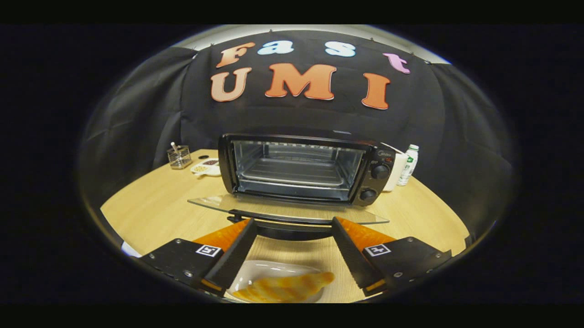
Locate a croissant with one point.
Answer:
(287, 287)

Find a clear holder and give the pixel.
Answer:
[179,157]

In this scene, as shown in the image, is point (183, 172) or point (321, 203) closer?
point (321, 203)

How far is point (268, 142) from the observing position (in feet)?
0.810

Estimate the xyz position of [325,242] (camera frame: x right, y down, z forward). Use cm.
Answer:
(5.1, 15.1, 21.9)

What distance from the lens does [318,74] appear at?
605 millimetres

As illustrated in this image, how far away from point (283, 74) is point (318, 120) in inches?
14.11

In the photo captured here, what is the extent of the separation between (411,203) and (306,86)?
739 mm

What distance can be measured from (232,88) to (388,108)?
91.0cm

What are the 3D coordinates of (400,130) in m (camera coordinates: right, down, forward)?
(0.601, -0.237, 0.665)

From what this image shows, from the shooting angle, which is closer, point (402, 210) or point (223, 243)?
point (223, 243)

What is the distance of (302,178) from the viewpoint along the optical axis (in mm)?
325

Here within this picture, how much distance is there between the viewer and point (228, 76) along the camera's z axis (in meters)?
0.654

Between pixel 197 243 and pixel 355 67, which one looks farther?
pixel 355 67

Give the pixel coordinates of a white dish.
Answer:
(255,272)

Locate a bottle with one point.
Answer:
(408, 165)

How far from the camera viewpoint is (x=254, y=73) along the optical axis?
0.637 meters

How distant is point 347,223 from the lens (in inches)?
5.13

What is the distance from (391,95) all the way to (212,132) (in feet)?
3.697

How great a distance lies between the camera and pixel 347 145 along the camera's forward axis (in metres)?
0.236

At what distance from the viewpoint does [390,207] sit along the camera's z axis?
0.311 meters

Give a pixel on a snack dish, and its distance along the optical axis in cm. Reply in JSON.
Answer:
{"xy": [205, 167], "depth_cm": 48.9}

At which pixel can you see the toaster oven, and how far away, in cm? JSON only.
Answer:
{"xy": [304, 168], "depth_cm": 38.6}
